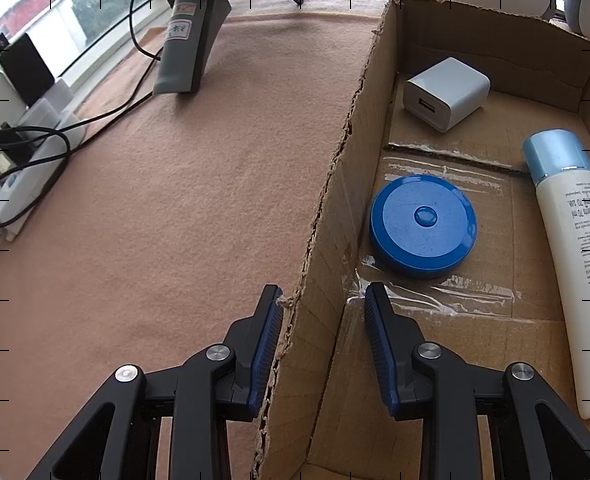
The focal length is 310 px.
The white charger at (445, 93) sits 5.6 in from the camera.
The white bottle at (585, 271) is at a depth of 3.4 in.
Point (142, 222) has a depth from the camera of 6.9 in.
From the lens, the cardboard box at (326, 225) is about 3.5 in away.
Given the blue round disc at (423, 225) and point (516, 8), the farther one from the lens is point (516, 8).
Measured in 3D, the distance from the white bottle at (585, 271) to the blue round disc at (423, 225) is 3.1 in.
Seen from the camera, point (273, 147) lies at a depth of 7.2 in.
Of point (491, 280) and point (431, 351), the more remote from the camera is point (491, 280).
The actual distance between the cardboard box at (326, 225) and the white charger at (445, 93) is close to 4.6 in.
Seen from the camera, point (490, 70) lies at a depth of 6.3 in.
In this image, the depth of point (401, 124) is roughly 6.5 in.
